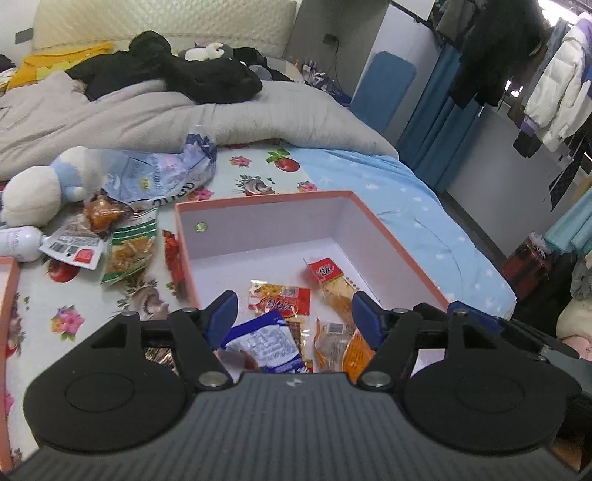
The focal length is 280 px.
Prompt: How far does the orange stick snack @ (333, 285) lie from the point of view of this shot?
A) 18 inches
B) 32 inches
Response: A

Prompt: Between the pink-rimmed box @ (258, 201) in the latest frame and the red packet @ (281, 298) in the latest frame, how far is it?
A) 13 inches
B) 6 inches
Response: B

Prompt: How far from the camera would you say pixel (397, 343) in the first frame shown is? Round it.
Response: 3 inches

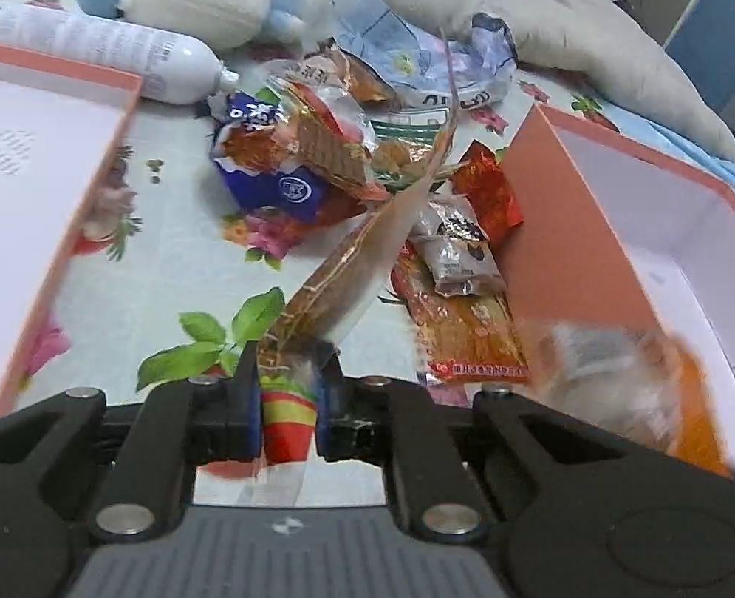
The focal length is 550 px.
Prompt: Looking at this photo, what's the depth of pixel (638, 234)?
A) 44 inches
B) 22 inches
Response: B

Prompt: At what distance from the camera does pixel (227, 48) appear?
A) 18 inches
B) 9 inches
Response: A

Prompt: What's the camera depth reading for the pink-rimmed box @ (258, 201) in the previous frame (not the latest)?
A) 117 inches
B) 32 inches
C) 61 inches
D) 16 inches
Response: D

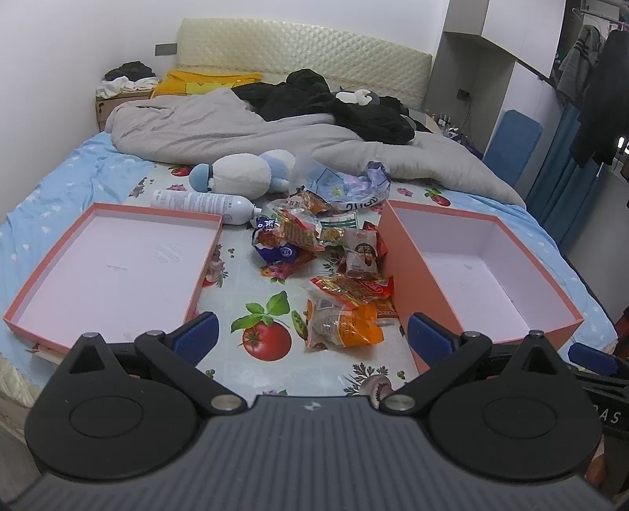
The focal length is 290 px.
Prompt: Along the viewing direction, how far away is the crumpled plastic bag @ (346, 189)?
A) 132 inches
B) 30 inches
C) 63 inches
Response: B

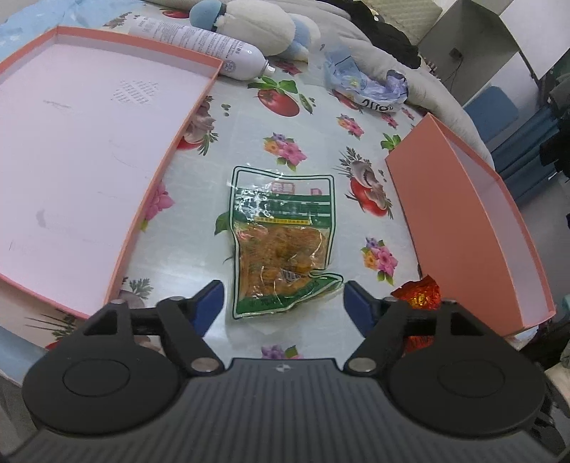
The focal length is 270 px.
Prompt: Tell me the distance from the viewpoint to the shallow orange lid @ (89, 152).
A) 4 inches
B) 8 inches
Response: B

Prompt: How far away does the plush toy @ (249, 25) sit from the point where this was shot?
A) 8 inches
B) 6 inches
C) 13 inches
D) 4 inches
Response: C

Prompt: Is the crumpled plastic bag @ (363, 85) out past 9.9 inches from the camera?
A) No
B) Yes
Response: B

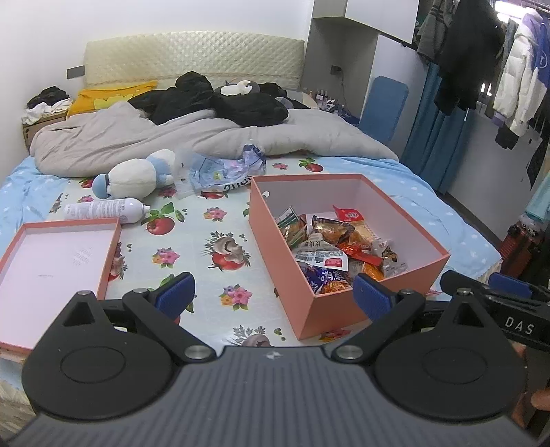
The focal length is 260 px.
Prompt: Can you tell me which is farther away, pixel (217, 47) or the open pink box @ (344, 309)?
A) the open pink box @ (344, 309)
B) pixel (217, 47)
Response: B

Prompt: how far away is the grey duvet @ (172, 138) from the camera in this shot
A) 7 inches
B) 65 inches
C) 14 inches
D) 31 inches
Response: D

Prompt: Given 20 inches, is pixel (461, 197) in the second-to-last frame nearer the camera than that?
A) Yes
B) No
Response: A

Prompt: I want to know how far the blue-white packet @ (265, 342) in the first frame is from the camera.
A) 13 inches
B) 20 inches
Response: A

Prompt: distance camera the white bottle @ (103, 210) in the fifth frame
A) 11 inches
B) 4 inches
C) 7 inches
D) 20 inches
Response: D

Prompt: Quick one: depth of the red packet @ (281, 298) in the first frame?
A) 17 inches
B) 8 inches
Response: A

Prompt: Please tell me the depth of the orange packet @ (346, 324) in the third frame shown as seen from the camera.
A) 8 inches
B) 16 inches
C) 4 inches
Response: B

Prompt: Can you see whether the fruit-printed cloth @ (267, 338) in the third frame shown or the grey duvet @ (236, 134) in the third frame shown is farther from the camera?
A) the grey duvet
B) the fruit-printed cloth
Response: A

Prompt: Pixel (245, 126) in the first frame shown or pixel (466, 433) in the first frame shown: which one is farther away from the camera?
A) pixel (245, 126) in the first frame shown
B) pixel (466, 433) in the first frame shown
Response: A

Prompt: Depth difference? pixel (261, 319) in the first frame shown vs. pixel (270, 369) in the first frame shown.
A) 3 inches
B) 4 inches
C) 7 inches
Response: A

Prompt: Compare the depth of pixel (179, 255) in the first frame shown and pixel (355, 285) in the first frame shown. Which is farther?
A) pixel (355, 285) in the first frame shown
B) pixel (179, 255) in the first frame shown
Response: A

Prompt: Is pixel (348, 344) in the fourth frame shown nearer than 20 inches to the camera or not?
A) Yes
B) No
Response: A

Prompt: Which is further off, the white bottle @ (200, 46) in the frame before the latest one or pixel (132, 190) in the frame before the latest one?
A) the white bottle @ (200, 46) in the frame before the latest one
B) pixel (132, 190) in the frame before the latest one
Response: A

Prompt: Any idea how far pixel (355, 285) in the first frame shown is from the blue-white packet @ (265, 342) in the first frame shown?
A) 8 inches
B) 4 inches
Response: A

